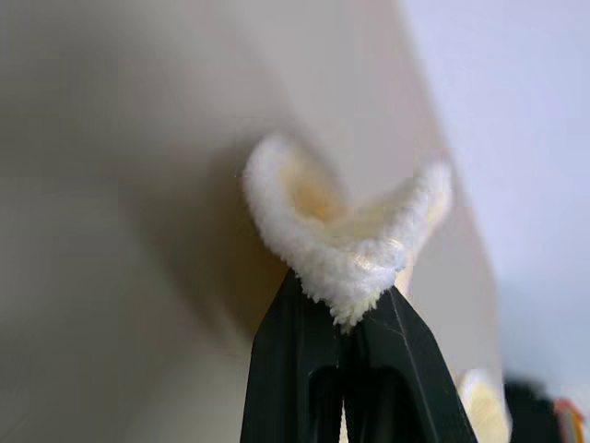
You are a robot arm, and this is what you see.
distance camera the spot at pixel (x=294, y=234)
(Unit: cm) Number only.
7.8
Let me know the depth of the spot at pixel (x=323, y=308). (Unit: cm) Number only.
6.4
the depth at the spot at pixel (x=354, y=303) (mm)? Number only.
65
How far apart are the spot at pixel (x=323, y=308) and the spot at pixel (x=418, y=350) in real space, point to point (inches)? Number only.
0.7
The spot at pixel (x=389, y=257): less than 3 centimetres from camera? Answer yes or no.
no
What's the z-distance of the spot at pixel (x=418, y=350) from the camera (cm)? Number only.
6.2
